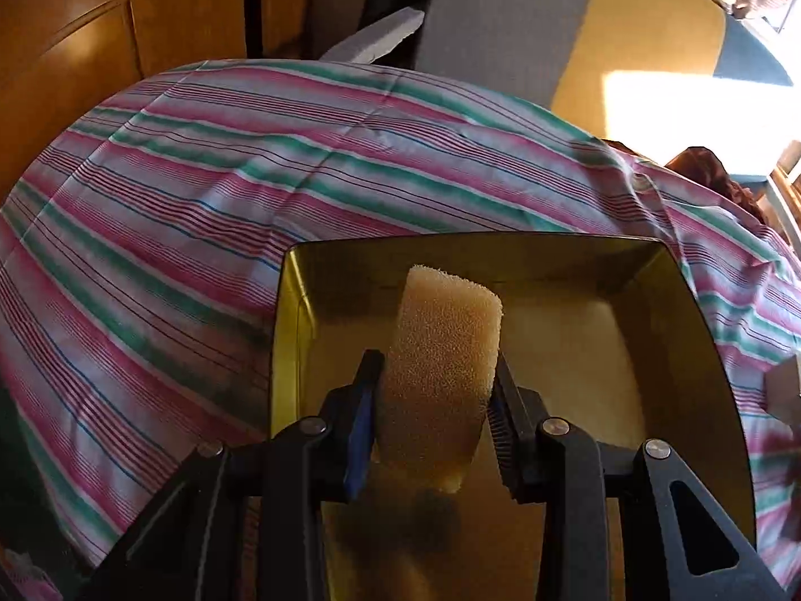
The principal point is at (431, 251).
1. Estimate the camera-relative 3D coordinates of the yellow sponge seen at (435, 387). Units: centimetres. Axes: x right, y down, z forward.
(0.1, 3.4, 9.5)
